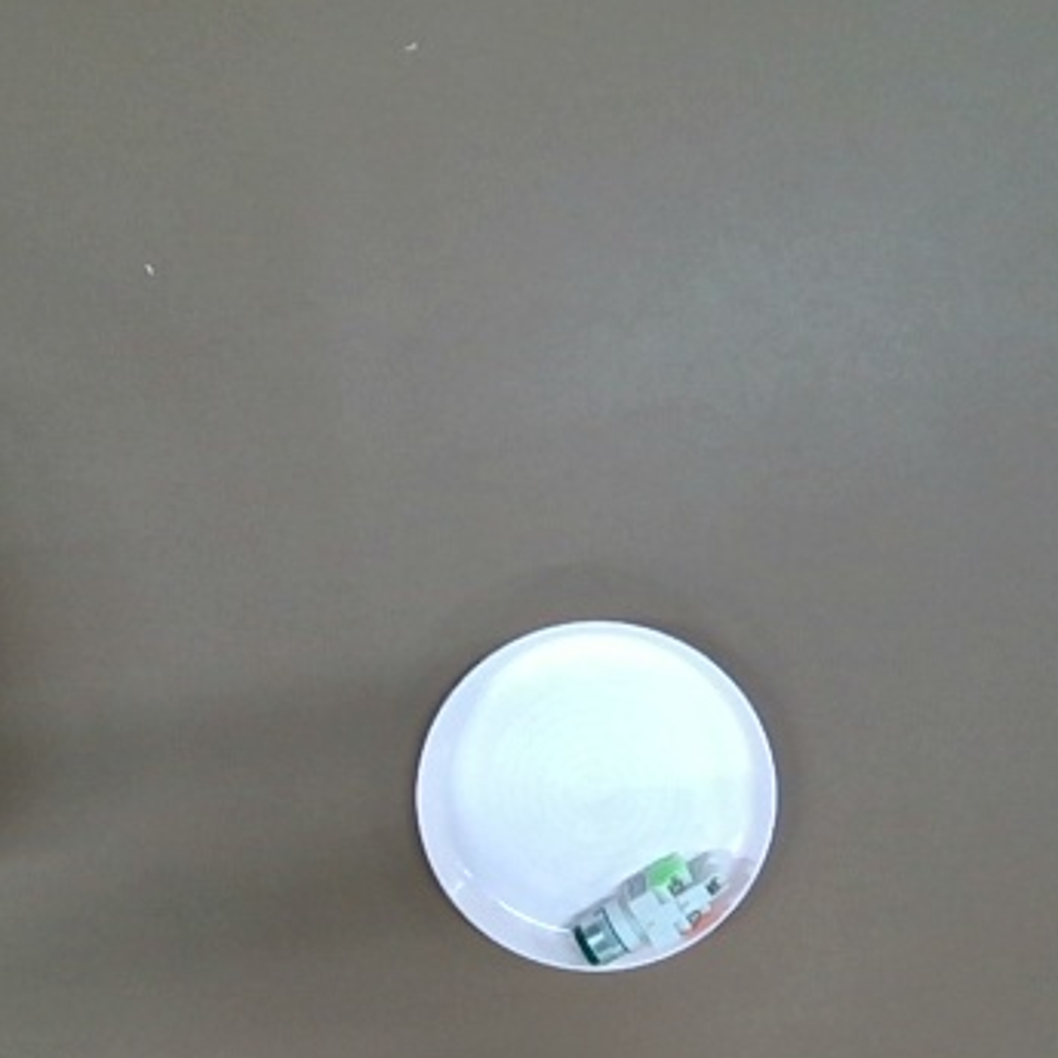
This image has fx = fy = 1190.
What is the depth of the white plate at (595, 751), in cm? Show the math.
Physical size ≈ 18.3 cm
Edges: (419, 796), (773, 796)
Apparent size = 773 − 419 = 354 px
Depth = focal length × physical size ÷ apparent size = 1190 × 18.3 ÷ 354 = 61.5 cm
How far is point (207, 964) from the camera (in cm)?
64.9
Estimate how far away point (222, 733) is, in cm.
62.8
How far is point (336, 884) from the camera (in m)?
0.640
